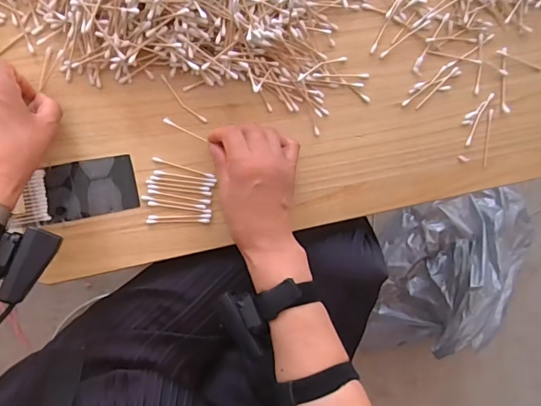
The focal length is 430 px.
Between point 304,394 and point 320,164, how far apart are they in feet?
0.854

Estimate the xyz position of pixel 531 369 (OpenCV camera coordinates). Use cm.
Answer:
(85.3, 54.8, 144.0)

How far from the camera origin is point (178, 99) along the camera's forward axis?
0.485 metres

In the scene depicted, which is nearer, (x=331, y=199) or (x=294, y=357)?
(x=294, y=357)

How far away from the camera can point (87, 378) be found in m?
0.430

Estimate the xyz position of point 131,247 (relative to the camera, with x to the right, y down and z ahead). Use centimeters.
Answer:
(-15.9, 5.0, 48.1)

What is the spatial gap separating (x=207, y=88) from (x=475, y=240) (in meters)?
0.739

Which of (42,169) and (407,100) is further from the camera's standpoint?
(407,100)

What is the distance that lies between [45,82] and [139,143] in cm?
11.7

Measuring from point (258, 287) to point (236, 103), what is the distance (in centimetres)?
21.7

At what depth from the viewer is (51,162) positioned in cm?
46.1

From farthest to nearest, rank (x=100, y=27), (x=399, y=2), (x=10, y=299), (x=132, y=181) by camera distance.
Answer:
1. (x=399, y=2)
2. (x=132, y=181)
3. (x=100, y=27)
4. (x=10, y=299)

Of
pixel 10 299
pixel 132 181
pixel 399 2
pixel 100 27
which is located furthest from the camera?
pixel 399 2

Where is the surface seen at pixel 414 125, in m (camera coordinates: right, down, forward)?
(0.175, -0.094, 0.544)

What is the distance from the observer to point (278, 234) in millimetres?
420

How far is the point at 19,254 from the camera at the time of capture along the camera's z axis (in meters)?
0.366

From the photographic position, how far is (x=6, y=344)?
93.9 centimetres

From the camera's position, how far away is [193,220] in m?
0.492

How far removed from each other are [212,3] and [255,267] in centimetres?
26.9

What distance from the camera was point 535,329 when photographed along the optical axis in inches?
55.97

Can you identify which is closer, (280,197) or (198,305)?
(280,197)

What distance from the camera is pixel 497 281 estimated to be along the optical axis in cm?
94.8

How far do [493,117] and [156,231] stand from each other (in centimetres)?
44.4
